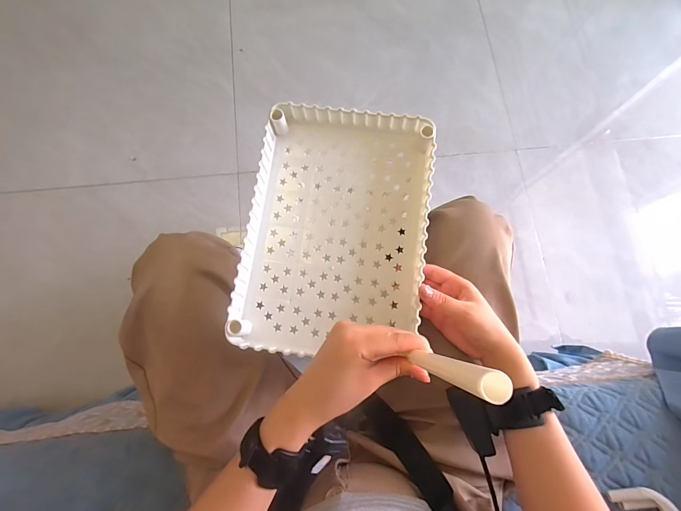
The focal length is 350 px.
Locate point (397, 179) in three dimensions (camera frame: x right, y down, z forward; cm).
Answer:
(6.9, -9.3, 42.7)

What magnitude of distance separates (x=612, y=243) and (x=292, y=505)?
1041 mm

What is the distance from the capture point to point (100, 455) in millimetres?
483

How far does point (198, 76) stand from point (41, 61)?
565mm

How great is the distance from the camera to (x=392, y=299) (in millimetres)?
397

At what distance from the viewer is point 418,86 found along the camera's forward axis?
111.0cm

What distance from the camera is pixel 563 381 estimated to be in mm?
564

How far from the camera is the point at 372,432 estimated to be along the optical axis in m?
0.508

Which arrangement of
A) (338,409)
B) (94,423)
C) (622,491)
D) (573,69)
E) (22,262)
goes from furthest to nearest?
1. (573,69)
2. (22,262)
3. (94,423)
4. (622,491)
5. (338,409)

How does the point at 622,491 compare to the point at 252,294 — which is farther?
the point at 622,491

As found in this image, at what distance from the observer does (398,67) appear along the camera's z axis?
3.685 feet

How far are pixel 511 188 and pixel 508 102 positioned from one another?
0.304 meters

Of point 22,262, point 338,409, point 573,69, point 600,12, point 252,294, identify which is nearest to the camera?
point 338,409

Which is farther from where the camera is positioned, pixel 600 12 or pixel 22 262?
pixel 600 12

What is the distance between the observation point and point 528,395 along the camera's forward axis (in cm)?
34.5

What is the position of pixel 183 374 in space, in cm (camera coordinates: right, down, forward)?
(-18.2, 13.8, 40.9)

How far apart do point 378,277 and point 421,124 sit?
7.37 inches

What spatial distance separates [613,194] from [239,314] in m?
1.110

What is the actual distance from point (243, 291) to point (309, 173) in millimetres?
161

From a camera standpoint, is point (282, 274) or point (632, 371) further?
point (632, 371)

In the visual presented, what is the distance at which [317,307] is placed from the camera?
1.305 feet

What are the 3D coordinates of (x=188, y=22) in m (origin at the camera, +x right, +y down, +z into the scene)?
(-0.479, -0.737, 1.113)

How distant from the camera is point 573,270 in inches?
37.58
